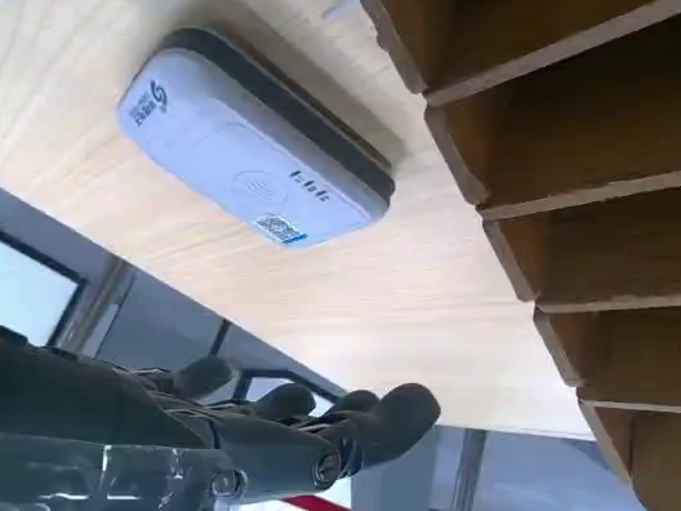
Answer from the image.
Can you measure the card reader at (256, 155) to the spot at pixel (651, 216)?

Best guess: 16.8 centimeters.

Distance of the spot at pixel (651, 216) from the lens?

About 11.9 centimeters from the camera.

I want to know how far the card reader at (256, 155) is from the camera.

The card reader at (256, 155) sits about 24.7 centimeters away.

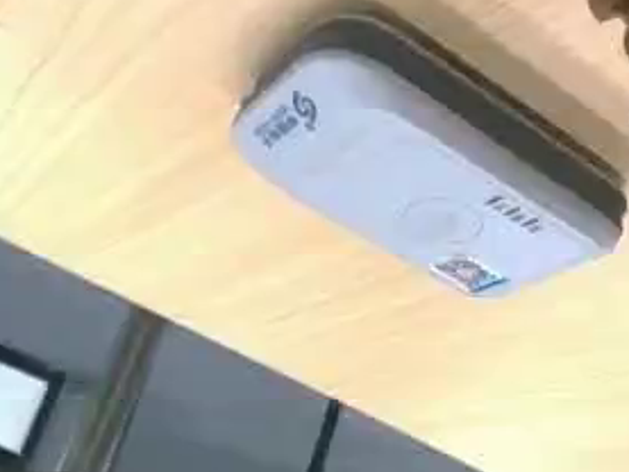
Can you measure the spot at pixel (598, 60) to the spot at pixel (191, 76)?

Best guess: 14.9 centimeters.

Distance of the spot at pixel (564, 98) from the lens?

About 31.5 centimeters from the camera.

I want to know how far the spot at pixel (87, 91) is from the camera.

The spot at pixel (87, 91) sits about 40.2 centimeters away.

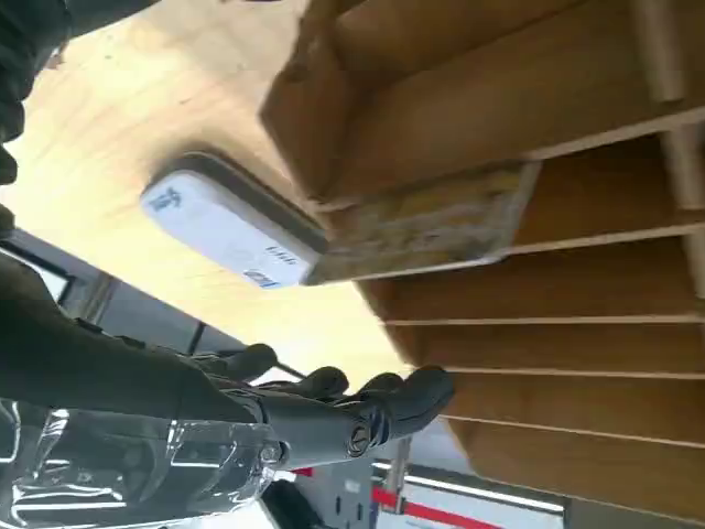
Can you measure the spot at pixel (549, 53) to the thin pale rectangular card at (422, 224)?

Best guess: 6.1 centimeters.

Distance of the thin pale rectangular card at (422, 224) from the lens?

About 11.7 centimeters from the camera.

I want to know how far the spot at pixel (684, 41) is from the camera.

The spot at pixel (684, 41) sits about 10.1 centimeters away.

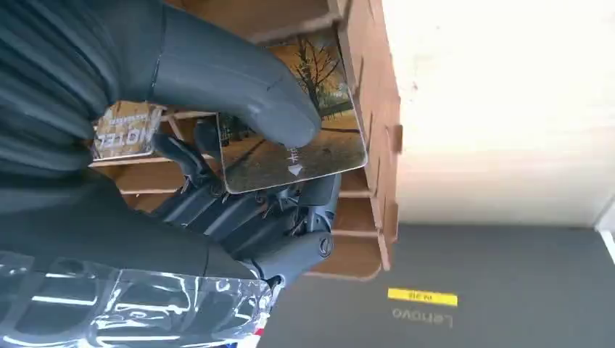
Can you measure the spot at pixel (564, 238) to the spot at pixel (574, 242)?

Best guess: 0.9 centimeters.

Distance of the spot at pixel (541, 235) from the lens?

About 36.0 centimeters from the camera.

I want to know how far the spot at pixel (446, 25) is from the camera.

The spot at pixel (446, 25) sits about 18.4 centimeters away.

